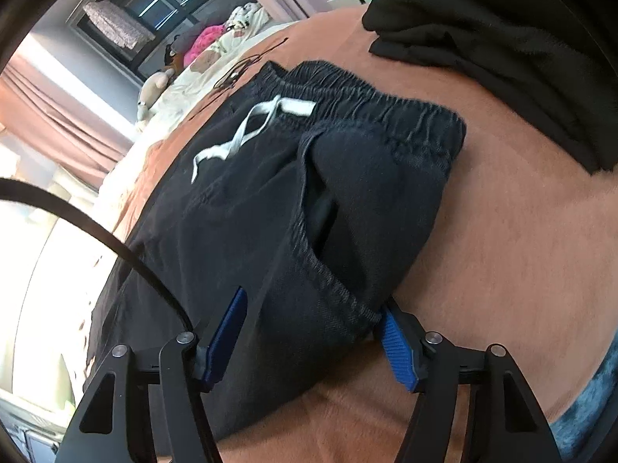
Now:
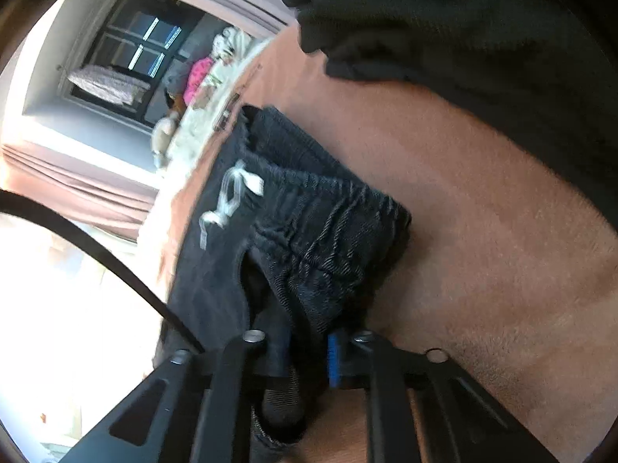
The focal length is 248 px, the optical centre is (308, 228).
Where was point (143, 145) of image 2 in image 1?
[130, 95]
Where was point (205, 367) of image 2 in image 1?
on the gripper
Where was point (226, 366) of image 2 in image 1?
on the gripper
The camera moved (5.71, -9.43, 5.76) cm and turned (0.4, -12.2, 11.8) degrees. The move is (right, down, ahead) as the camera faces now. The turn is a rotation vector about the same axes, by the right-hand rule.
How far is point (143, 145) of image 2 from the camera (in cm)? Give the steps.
Same point in image 1: (130, 95)
Lens distortion: too large to triangulate
Estimated depth ≈ 154.3 cm
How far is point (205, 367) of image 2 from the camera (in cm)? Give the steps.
Same point in image 1: it moves with the camera, so can't triangulate
Estimated depth ≈ 6.3 cm
